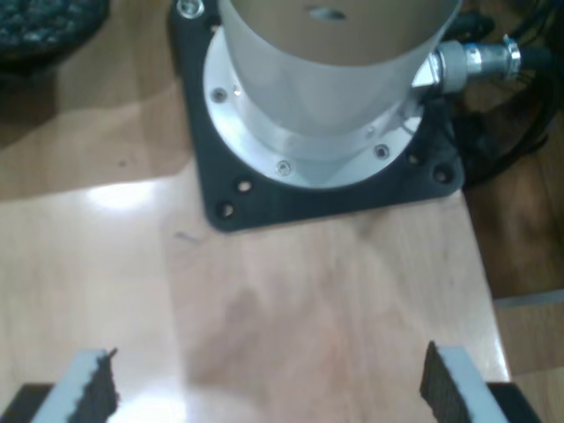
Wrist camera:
**Question:** Work out how far the bare wooden tabletop near 291,309 is from the camera's viewpoint. I need it in inches. Format: JSON
**Answer:** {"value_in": 11.3}

**Question:** Is the black mounting plate near 265,207 in front of the spot at pixel 295,118, as seen from the camera? Format: JSON
**Answer:** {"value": false}

**Question:** Guess how far the spot at pixel 268,411 is from the lens. I need it in inches. Format: JSON
**Answer:** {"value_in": 10.9}

**Question:** How far is the black mounting plate near 265,207 from the bare wooden tabletop near 291,309? I need it in inches. Format: JSON
**Answer:** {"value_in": 2.2}

**Question:** Judging by depth only, is the spot at pixel 509,207 nearer to the viewer than the spot at pixel 378,333? Format: JSON
**Answer:** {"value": false}

**Question:** Depth of the spot at pixel 28,268 from the viewer? I need it in inches. Format: JSON
**Answer:** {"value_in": 11.3}

**Question:** How far is it from the spot at pixel 509,207 over to the spot at pixel 315,256? I need it in inches. Format: JSON
**Answer:** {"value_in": 36.8}

